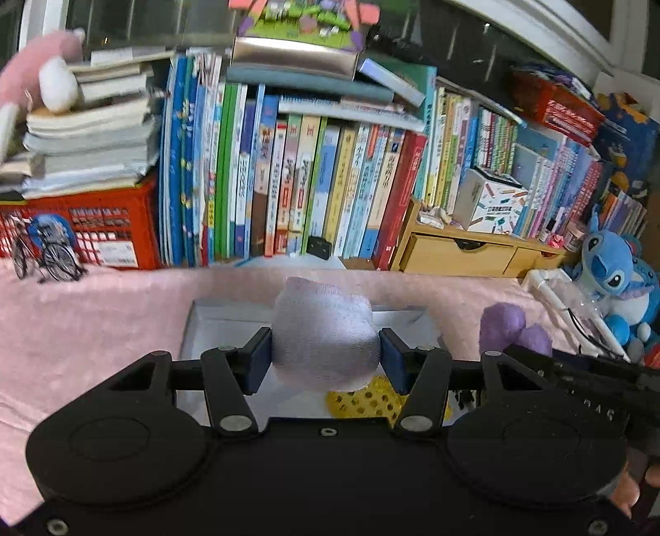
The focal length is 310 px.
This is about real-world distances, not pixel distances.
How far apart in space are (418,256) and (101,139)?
0.484 metres

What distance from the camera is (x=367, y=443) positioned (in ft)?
0.178

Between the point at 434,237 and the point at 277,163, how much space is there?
271 mm

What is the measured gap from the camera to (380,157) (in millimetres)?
431

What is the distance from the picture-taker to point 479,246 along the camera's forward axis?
1.677 feet

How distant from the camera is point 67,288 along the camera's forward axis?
322 mm

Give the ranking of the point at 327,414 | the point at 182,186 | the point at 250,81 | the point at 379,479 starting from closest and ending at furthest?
the point at 379,479 → the point at 327,414 → the point at 250,81 → the point at 182,186

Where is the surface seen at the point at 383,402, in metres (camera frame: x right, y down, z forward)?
(0.046, 0.119, 0.235)

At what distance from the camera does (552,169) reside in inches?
17.67

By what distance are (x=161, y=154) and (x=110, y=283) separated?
19.3 centimetres

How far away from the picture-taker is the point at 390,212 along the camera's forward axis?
46.9cm

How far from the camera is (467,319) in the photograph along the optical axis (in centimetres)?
44.2

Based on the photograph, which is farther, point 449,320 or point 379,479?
point 449,320

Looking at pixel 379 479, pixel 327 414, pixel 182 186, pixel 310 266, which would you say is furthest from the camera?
pixel 310 266

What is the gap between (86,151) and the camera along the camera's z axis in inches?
10.60

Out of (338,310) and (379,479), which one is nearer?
(379,479)

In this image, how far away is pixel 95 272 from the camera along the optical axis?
359 mm

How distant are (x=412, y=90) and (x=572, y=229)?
507 millimetres

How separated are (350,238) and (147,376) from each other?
1.447 ft

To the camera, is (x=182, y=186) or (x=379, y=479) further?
(x=182, y=186)

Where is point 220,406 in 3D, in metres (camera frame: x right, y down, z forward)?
(-0.026, 0.035, 0.065)

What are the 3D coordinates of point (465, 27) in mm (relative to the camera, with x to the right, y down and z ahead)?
(308, -522, 492)

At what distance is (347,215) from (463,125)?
0.248 metres
